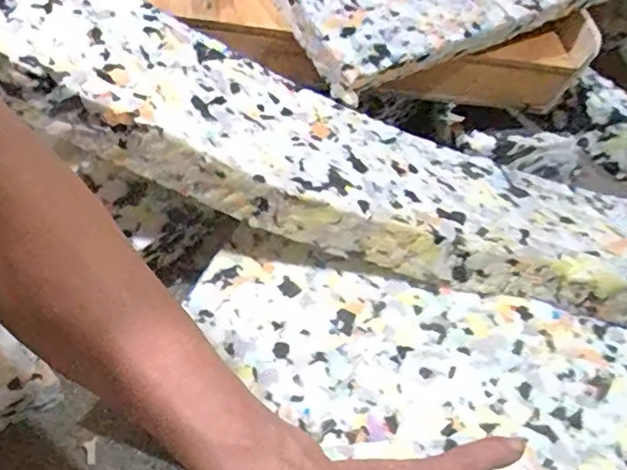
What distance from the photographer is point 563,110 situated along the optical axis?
30.18 inches

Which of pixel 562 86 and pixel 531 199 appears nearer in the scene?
pixel 531 199

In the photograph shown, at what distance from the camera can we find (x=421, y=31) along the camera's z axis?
0.560 metres

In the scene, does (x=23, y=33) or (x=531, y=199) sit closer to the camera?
(x=23, y=33)

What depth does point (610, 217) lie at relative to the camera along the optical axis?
57.7 centimetres

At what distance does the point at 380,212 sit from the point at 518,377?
0.479ft

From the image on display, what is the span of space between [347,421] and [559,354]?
0.170 meters

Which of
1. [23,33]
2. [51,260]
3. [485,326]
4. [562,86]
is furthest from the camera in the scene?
[562,86]

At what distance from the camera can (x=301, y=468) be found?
0.858 ft

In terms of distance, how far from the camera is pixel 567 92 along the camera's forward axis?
751 millimetres

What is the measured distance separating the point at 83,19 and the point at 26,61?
7.5 cm

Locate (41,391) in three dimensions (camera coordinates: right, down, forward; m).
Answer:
(-0.189, 0.109, 0.387)

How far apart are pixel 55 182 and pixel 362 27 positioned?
358 millimetres

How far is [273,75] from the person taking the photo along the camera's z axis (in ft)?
1.670

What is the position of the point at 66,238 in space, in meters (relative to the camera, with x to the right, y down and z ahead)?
(-0.113, 0.002, 0.259)

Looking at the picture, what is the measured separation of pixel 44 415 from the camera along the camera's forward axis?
40.0cm

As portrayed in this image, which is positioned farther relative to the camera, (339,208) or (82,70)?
(339,208)

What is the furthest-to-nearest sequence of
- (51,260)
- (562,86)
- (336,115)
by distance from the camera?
(562,86), (336,115), (51,260)

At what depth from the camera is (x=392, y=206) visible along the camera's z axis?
452mm

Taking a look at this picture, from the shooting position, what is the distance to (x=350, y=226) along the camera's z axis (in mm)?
433

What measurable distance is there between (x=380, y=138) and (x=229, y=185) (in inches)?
6.64

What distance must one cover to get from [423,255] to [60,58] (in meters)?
0.289

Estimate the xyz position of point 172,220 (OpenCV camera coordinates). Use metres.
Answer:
(-0.121, -0.012, 0.497)
